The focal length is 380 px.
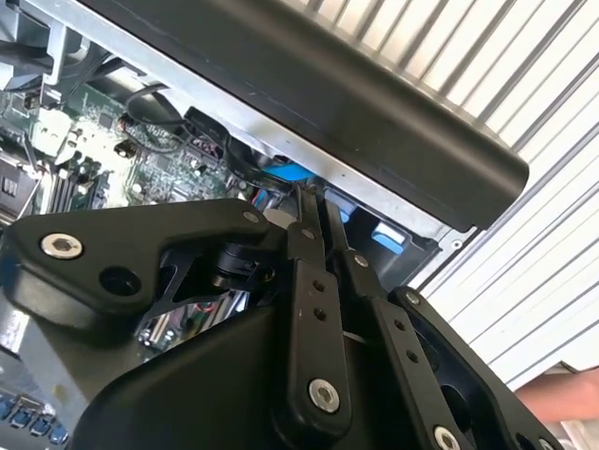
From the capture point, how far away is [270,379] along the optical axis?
0.234ft

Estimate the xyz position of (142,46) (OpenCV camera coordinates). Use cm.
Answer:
(-6.2, -7.1, 14.8)

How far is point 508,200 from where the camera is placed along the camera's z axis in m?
0.16

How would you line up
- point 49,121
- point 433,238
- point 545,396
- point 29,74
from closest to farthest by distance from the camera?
point 433,238
point 29,74
point 49,121
point 545,396

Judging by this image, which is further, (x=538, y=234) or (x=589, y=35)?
(x=538, y=234)

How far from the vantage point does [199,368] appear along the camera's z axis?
6.7cm

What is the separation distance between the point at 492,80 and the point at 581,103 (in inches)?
2.72

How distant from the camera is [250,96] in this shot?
152 mm

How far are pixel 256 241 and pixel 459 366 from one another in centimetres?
6.4

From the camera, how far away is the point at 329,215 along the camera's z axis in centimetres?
14.9

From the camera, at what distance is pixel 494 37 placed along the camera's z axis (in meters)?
0.27

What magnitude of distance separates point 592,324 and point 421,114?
14.51 inches

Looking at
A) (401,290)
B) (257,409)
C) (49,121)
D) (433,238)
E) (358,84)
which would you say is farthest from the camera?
(49,121)

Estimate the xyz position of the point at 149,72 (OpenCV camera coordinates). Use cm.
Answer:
(-6.1, -6.2, 15.3)

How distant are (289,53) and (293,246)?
0.256 ft

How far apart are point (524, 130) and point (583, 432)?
0.52 metres

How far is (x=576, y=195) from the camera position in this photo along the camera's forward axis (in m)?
0.32

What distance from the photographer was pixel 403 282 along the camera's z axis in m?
0.20

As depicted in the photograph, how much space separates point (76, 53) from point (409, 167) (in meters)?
0.16

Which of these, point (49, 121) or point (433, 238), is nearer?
point (433, 238)

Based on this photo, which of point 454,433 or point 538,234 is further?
point 538,234

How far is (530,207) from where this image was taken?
0.33 metres

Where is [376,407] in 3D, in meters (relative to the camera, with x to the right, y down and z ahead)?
(0.016, 0.038, 0.077)
